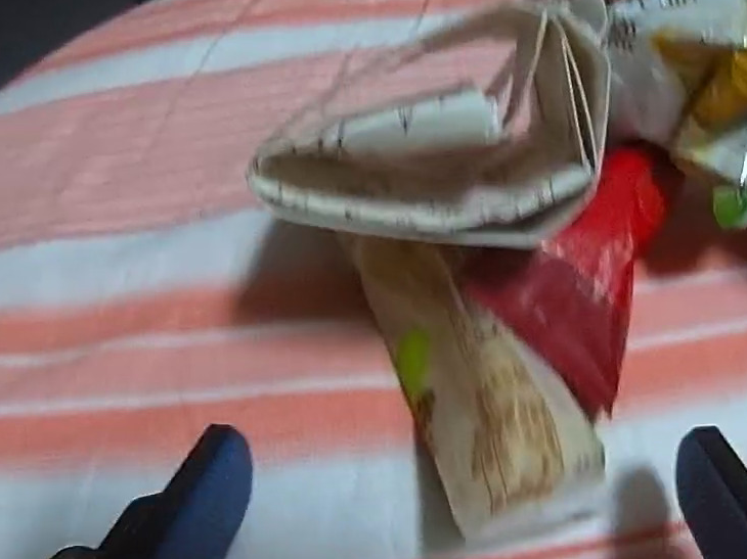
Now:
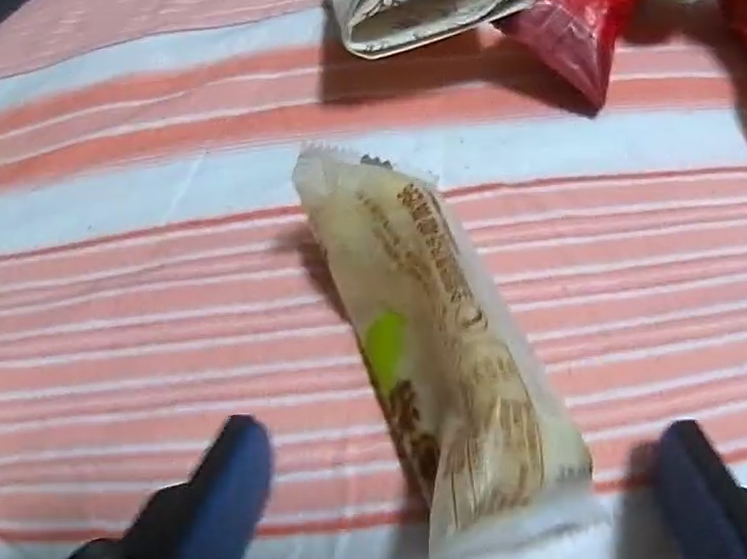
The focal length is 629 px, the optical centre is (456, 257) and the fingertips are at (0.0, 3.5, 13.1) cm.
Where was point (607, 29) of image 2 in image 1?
[626, 275]
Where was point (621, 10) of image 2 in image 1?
[648, 240]
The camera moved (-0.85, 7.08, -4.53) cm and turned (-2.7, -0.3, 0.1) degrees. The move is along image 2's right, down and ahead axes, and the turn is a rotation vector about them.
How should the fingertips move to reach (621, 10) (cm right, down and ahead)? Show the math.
In image 1: (648, 240)
Lens distortion: too large to triangulate
Depth by eye ≈ 18.9 cm
Right of the camera ≈ 5.4 cm
Down from the camera ≈ -8.1 cm
From the fingertips = (right, down, depth) - fingertips = (5.4, -8.1, 18.9) - (0.0, 3.5, 13.1) = (5.4, -11.6, 5.8) cm
Would the fingertips close on that exact spot? no
